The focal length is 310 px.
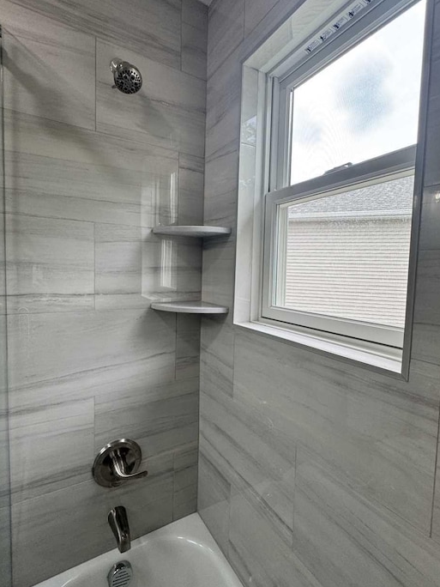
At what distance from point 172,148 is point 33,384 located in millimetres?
1022

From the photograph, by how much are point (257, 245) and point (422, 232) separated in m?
0.65

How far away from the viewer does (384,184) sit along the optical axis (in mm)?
806

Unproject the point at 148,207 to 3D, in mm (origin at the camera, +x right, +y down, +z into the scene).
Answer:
(-280, -340, 1220)

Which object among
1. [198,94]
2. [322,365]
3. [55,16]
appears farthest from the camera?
[198,94]

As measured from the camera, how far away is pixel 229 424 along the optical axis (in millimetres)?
1205

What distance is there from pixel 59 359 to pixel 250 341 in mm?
673

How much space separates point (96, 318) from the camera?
3.78ft

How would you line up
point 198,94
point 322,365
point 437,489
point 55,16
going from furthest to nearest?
point 198,94, point 55,16, point 322,365, point 437,489

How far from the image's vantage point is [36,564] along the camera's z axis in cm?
111

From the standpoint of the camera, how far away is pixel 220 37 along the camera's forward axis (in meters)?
1.22

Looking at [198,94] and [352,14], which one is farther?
[198,94]

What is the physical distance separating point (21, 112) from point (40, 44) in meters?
0.24

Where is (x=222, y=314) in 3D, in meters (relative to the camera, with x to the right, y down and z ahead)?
(0.01, 0.08, 1.24)

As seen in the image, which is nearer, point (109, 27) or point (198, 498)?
point (109, 27)

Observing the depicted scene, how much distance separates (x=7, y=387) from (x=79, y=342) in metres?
0.25

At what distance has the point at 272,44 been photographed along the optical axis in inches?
39.9

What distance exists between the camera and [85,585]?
115 centimetres

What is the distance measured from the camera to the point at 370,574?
708 millimetres

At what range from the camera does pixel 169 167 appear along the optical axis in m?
1.26

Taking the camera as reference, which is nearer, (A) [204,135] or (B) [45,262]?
(B) [45,262]

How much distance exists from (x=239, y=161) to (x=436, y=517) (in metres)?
1.10

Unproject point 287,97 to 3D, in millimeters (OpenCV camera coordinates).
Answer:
(250, -725, 1143)
